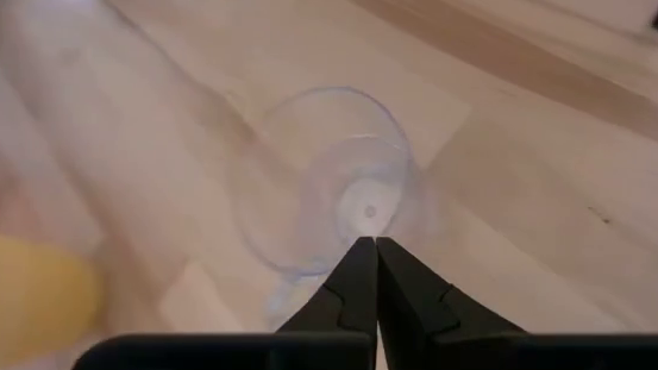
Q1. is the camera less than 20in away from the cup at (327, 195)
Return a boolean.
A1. True

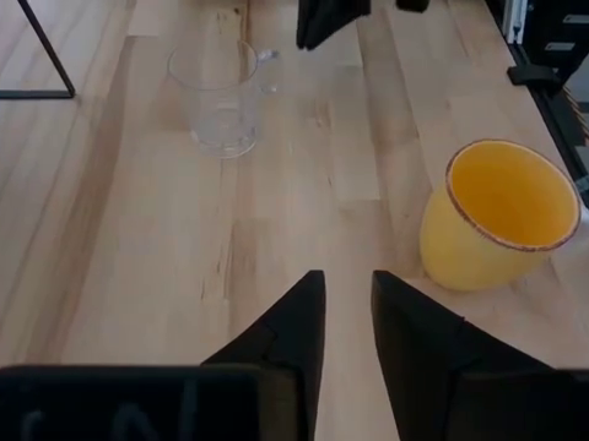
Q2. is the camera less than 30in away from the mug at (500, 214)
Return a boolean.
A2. True

